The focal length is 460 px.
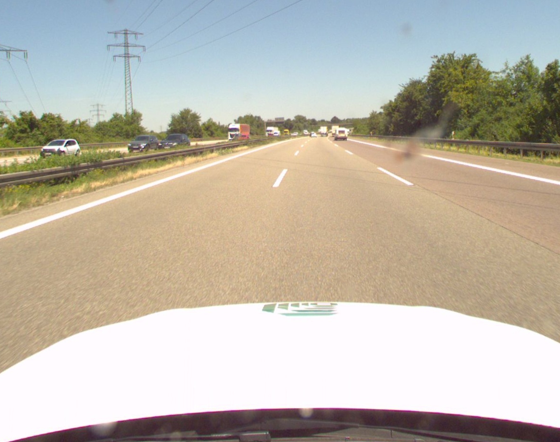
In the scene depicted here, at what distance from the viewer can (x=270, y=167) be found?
19.3 meters

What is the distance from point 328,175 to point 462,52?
39981 millimetres

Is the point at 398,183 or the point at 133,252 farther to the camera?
the point at 398,183

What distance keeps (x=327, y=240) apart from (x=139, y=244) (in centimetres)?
258

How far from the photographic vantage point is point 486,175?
563 inches

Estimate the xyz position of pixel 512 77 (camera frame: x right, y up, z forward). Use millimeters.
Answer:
(18525, 11161, 34758)

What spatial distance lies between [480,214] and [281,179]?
7.44m

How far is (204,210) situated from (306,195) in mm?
2767

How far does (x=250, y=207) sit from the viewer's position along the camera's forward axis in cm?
935

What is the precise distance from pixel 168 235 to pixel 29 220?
10.9 ft

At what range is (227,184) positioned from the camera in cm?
1364

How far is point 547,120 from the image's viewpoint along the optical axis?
25.0 meters

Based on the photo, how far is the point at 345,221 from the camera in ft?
25.7

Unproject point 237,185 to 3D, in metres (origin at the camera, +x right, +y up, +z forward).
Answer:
(-1.17, 1.01, 13.11)

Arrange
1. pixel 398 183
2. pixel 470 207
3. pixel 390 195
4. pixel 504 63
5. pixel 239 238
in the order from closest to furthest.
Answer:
pixel 239 238
pixel 470 207
pixel 390 195
pixel 398 183
pixel 504 63

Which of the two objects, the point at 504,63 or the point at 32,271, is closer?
the point at 32,271

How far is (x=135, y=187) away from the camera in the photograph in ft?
44.5

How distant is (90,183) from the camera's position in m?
14.1

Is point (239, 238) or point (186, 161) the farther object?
point (186, 161)

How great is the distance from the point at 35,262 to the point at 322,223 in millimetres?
4030

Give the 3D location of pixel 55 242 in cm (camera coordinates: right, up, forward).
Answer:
(-315, -26, 682)

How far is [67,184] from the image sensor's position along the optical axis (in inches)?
523

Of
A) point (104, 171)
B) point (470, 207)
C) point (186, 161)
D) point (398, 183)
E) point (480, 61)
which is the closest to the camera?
point (470, 207)
